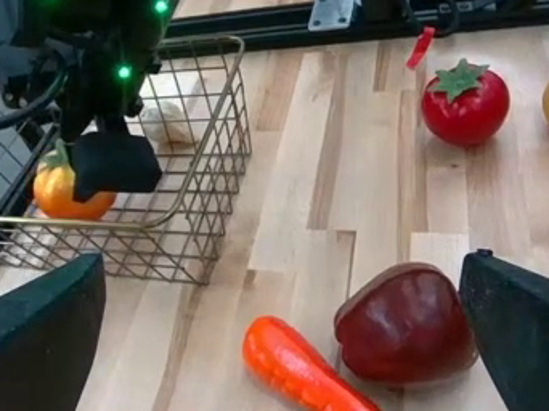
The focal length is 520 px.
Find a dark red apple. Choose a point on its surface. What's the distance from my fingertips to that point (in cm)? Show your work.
Where the fingertips would meet: at (287, 275), depth ≈ 11.0 cm
Dark red apple: at (403, 334), depth ≈ 30.3 cm
Ahead = object depth - fingertip depth = 30.3 - 11.0 = 19.3 cm
Right of the fingertips ≈ 8.6 cm
Down from the fingertips ≈ 6.9 cm
Total distance = √(ahead² + right² + down²) = √(19.3² + 8.6² + 6.9²) = 22.2 cm
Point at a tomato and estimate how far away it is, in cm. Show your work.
Pixel: (464, 105)
Edges: (438, 135), (492, 72)
Apparent span = √((492 - 438)² + (135 - 72)²) = 83 px
Real span ≈ 6.7 cm
Depth = focal length × real span / apparent span = 520 × 6.7 / 83 = 42.0 cm
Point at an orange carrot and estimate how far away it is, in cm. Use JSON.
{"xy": [286, 362], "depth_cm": 34.0}
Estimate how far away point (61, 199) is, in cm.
46.9
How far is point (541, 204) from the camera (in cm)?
40.8
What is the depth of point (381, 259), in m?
0.413
